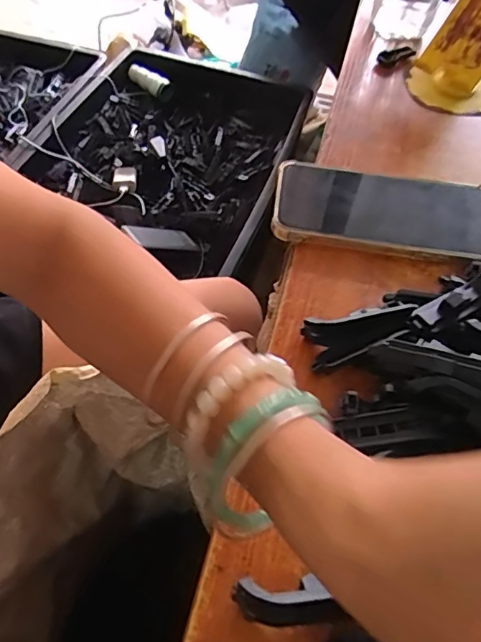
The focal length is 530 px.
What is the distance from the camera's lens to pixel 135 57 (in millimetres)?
1063

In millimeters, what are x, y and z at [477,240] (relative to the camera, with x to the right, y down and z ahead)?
(169, -60, 404)

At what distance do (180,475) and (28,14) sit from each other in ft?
6.63

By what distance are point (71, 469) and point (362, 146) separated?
37.6 centimetres

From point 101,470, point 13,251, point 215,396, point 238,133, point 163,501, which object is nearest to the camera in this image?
point 215,396

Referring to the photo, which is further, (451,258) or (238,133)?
(238,133)

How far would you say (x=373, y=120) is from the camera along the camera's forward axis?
496mm

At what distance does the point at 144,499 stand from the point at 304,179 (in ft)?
1.56

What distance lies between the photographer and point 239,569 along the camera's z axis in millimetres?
269

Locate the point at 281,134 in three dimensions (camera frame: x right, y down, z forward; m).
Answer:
(0.075, -0.360, 0.999)

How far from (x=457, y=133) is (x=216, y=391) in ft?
1.35

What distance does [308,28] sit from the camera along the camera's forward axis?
3.177 feet

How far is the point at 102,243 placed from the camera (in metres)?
0.26

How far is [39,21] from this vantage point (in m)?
1.83

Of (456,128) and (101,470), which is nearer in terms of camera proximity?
(101,470)

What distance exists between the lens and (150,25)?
123.8cm

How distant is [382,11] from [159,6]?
2.860 ft

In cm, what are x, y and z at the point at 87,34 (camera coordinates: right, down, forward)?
(-56.9, -107.0, 182.5)

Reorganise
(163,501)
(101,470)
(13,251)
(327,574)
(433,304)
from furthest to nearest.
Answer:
(163,501), (101,470), (433,304), (13,251), (327,574)

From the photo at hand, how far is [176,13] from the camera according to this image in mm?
1308

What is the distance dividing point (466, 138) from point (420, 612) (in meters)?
0.46

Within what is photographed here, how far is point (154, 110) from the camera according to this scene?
101.0cm
